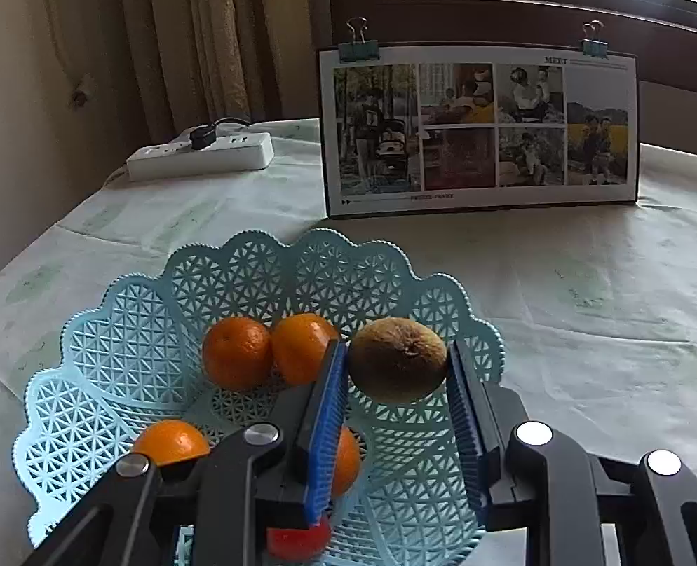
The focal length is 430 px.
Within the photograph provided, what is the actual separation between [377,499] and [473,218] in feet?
0.81

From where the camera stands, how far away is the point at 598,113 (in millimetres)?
313

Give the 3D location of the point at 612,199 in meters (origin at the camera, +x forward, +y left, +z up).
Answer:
(0.340, -0.243, 0.074)

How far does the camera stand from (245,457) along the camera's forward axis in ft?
0.24

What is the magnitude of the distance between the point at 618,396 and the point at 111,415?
0.26m

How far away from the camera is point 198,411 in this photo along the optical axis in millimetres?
216

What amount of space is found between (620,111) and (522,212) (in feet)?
0.46

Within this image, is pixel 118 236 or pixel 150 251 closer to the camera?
pixel 150 251

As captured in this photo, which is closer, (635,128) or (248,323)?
(248,323)

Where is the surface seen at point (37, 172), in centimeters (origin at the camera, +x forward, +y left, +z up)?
(60.4, 56.2, 17.8)

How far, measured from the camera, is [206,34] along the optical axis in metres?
0.64

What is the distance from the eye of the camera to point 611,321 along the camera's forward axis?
23.4 centimetres

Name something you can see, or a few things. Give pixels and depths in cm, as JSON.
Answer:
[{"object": "brown kiwi", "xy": [397, 360], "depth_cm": 11.1}, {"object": "light blue lattice basket", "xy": [118, 306], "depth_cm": 21.6}, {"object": "white power strip", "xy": [202, 152], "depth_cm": 45.7}, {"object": "photo board", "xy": [479, 138], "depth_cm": 33.0}, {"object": "red tomato", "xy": [297, 541], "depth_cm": 13.9}]

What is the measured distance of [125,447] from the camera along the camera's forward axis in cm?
18.5

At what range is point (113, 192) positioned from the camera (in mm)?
459

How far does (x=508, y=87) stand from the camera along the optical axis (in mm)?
312

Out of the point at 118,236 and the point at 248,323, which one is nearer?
the point at 248,323

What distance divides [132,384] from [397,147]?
0.26 metres
